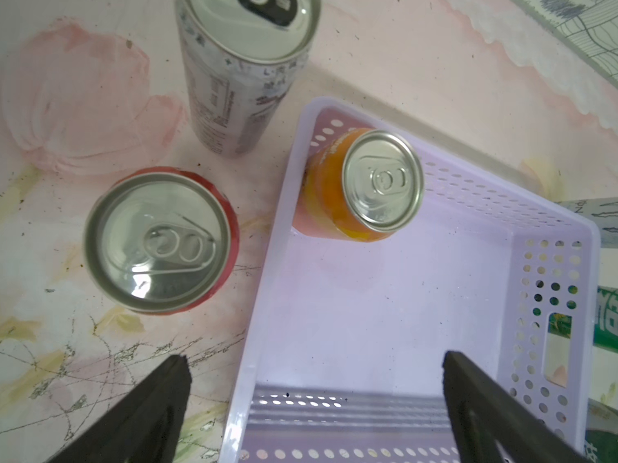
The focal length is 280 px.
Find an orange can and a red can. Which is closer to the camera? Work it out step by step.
Orange can: at (362, 183), depth ~ 15.1 cm
Red can: at (161, 233), depth ~ 11.7 cm
Depths: 11.7 < 15.1
Closer to the camera: red can
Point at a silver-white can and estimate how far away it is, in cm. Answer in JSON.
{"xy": [245, 18], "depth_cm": 10.4}
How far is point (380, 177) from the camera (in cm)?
15.5
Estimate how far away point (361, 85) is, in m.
0.290
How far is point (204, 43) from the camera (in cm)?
10.1
